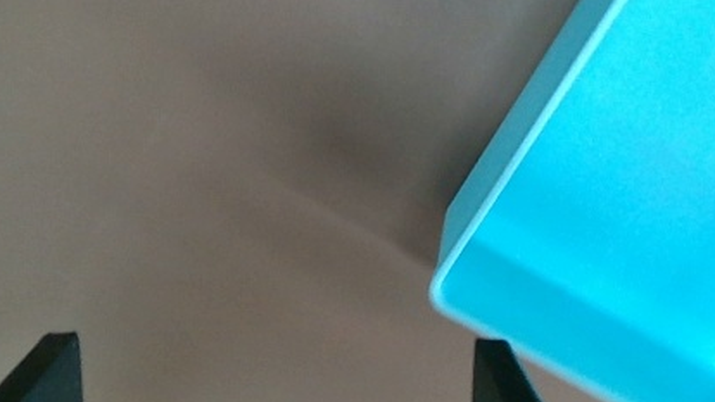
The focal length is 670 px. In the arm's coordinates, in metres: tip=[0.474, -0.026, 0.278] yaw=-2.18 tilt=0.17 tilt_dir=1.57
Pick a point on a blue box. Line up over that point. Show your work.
Blue box: at (667, 197)
Where the gripper would land: (364, 112)
Offset right in the image ~ 0.193 m
Offset up in the image ~ -0.053 m
Image right, in the arm's axes = (cos(yaw), sin(yaw)) = (cos(-2.18), sin(-2.18)) = (-0.572, -0.820)
Image up, in the arm's axes = (-sin(yaw), cos(yaw)) = (0.820, -0.572)
Move = offset right * image right + offset up * image up = 0.193 * (-0.572, -0.820) + (-0.053) * (0.820, -0.572) = (-0.154, -0.128) m
Target = tip + move = (0.474, -0.026) + (-0.154, -0.128) = (0.320, -0.154) m
Length of the move = sqrt((-0.154)**2 + (-0.128)**2) = 0.200 m
Lined up before the move (within 0.02 m)? 0.200 >= 0.02, so no
